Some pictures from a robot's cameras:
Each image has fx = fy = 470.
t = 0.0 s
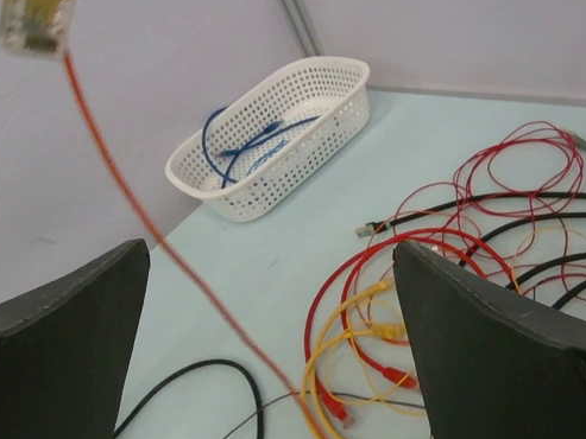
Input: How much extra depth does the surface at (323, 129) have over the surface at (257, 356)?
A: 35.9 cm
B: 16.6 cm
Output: B
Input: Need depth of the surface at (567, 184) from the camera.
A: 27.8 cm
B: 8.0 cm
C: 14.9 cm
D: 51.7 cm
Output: D
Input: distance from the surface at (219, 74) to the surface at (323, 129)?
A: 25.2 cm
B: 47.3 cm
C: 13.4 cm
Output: A
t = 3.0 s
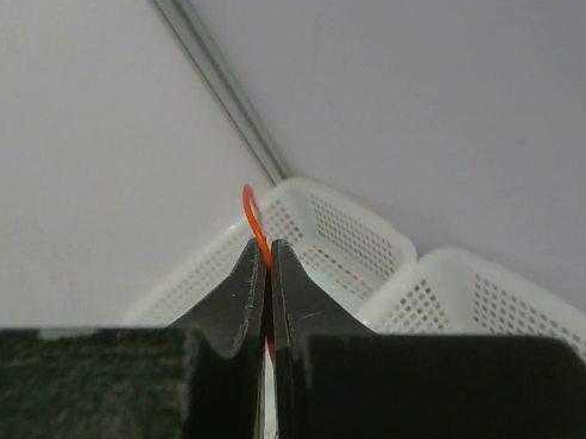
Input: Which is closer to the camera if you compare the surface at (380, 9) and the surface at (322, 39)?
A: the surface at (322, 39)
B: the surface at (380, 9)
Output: B
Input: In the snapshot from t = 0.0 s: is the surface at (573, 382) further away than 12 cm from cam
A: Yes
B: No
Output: B
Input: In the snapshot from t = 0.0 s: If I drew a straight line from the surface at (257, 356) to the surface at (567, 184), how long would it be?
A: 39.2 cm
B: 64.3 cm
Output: A
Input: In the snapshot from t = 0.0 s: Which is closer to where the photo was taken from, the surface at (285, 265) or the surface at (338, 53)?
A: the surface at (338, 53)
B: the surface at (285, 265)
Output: B
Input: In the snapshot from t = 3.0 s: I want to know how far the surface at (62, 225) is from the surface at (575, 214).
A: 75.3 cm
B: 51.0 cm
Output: B
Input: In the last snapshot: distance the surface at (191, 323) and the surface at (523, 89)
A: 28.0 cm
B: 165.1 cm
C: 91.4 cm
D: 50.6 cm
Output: A
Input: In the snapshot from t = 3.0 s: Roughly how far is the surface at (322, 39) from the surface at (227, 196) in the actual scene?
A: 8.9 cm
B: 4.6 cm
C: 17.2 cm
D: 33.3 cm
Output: D
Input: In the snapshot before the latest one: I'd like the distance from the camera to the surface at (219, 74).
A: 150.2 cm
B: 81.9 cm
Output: B
